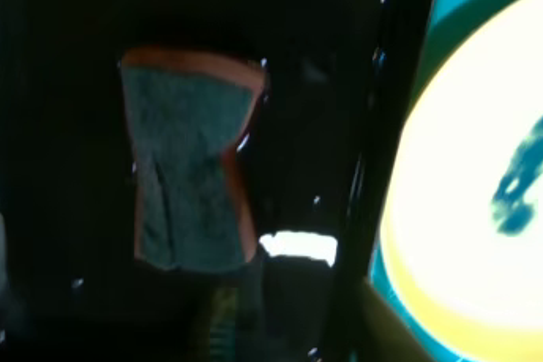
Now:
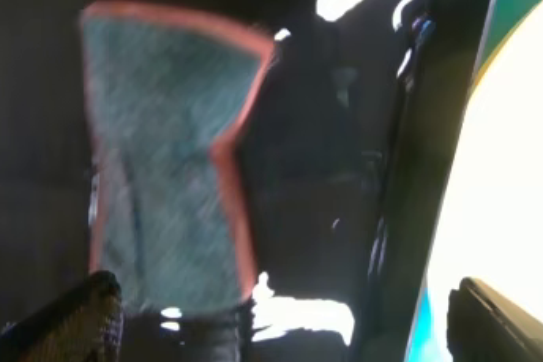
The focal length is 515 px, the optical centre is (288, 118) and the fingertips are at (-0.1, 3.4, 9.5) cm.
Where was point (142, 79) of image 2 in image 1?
[167, 112]
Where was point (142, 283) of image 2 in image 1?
[172, 253]
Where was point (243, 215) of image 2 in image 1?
[245, 199]
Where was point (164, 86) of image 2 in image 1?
[183, 116]
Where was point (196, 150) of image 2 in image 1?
[207, 159]
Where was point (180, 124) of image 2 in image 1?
[195, 143]
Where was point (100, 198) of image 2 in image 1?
[140, 191]
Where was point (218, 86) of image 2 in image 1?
[222, 114]
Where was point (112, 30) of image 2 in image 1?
[143, 77]
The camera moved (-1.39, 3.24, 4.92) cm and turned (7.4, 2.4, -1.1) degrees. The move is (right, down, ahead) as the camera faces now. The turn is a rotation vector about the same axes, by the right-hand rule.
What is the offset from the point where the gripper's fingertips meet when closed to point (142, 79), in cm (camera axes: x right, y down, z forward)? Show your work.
Same point in image 1: (167, 112)
Lens distortion: small
Corrected for the turn = (167, 112) rotated by (-7.4, -2.4, 1.1) degrees = (143, 177)
Shift in y = 177 - 79 = 98 px
Pixels from centre = 177 - 118 = 59 px
Depth = (focal length · move down - pixels from centre · move ahead) / shift = (515 · 3.24 - 59 · 4.92) / 98 = (1668.6 - 290.28) / 98 = 1378.32 / 98 = 14.1 cm
Right of the camera = (x - centre x) · depth / focal length = (142 - 288) · 14.1 / 515 = -4.0 cm
Down from the camera = (y - centre y) · depth / focal length = (79 - 118) · 14.1 / 515 = -1.1 cm
From the fingertips = (right, down, depth) - fingertips = (-4.0, -1.1, 14.1) - (-0.1, 3.4, 9.5) = (-3.9, -4.5, 4.6) cm
If I closed now, would that point be between the fingertips? no
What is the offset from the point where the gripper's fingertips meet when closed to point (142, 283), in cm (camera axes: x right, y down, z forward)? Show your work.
Same point in image 1: (172, 253)
Lens distortion: small
Corrected for the turn = (172, 253) rotated by (-7.4, -2.4, 1.1) degrees = (140, 326)
Shift in y = 326 - 283 = 43 px
Pixels from centre = 326 - 118 = 208 px
Depth = (focal length · move down - pixels from centre · move ahead) / shift = (515 · 3.24 - 208 · 4.92) / 43 = (1668.6 - 1023.36) / 43 = 645.24 / 43 = 15.0 cm
Right of the camera = (x - centre x) · depth / focal length = (142 - 288) · 15.0 / 515 = -4.3 cm
Down from the camera = (y - centre y) · depth / focal length = (283 - 118) · 15.0 / 515 = 4.8 cm
From the fingertips = (right, down, depth) - fingertips = (-4.3, 4.8, 15.0) - (-0.1, 3.4, 9.5) = (-4.2, 1.4, 5.5) cm
If I closed now, would that point be between the fingertips? no
